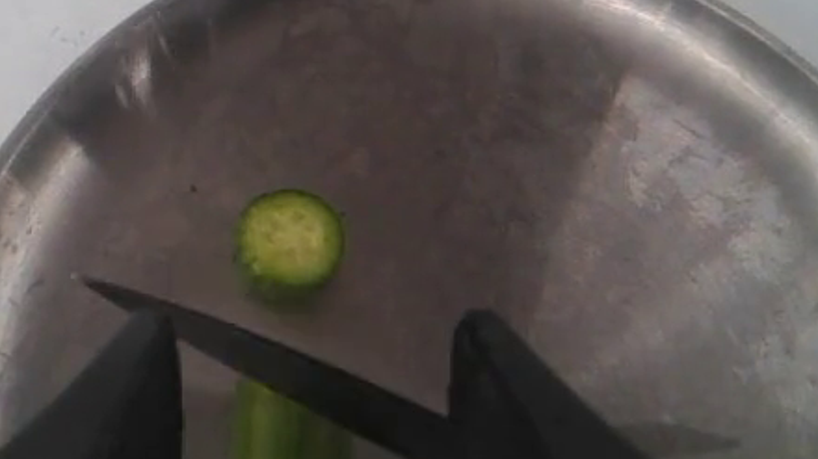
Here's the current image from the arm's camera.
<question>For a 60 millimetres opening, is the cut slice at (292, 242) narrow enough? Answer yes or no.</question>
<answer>Yes</answer>
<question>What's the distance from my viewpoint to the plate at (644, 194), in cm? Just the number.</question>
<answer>24.1</answer>
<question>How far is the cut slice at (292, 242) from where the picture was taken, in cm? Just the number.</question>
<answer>20.4</answer>
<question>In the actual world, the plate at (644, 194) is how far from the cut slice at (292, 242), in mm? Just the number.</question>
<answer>99</answer>
